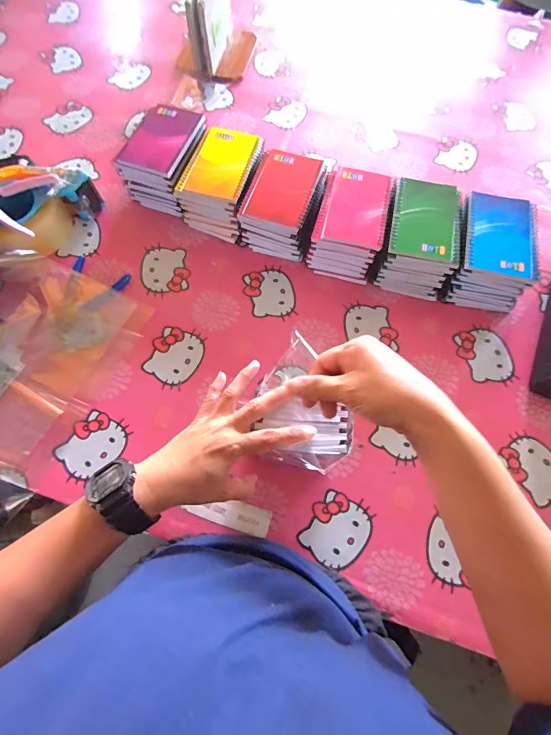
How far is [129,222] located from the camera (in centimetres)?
58.9

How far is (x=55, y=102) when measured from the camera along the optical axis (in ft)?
2.198

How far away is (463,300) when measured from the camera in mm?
537

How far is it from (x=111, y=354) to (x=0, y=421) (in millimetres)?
157

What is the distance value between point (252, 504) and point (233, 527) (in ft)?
0.111

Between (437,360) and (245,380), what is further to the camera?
(437,360)

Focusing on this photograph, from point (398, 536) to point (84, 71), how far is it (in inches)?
38.19

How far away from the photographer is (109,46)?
0.724m

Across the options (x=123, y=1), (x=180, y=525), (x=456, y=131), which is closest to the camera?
(x=180, y=525)

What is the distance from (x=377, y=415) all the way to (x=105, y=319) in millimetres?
419

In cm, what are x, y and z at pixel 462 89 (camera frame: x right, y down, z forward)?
(36.9, -55.1, 72.5)

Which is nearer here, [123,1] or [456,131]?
[456,131]

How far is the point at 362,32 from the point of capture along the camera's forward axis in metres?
0.812

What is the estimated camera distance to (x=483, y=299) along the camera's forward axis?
530mm

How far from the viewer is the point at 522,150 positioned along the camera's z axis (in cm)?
66.0

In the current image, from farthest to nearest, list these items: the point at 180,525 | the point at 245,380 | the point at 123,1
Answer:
the point at 123,1
the point at 180,525
the point at 245,380

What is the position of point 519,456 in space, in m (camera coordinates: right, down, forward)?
(0.311, 0.113, 0.474)

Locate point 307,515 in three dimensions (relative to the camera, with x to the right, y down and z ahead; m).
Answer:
(0.038, 0.177, 0.446)

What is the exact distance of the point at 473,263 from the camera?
1.579 ft

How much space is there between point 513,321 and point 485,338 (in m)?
0.056

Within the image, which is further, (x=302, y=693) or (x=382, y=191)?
(x=382, y=191)

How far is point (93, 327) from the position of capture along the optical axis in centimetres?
52.0

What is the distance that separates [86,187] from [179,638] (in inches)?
23.42
